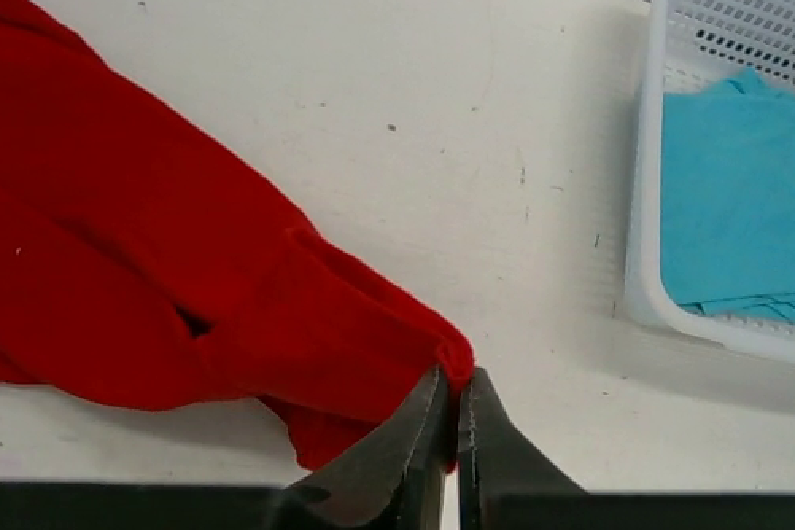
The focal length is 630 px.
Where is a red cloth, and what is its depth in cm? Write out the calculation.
Location: (151, 279)
Endpoints: (59, 385), (234, 157)
Span in the image = sqrt((234 - 59)**2 + (385 - 157)**2) = 287 px
Actual span ~ 17.5 cm
Distance from the camera = focal length * actual span / span in the image = 630 * 17.5 / 287 = 38.4 cm
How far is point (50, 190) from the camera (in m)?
0.386
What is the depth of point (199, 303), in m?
0.367
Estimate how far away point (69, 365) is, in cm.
36.5
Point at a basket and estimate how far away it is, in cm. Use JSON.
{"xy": [733, 8], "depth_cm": 56.2}
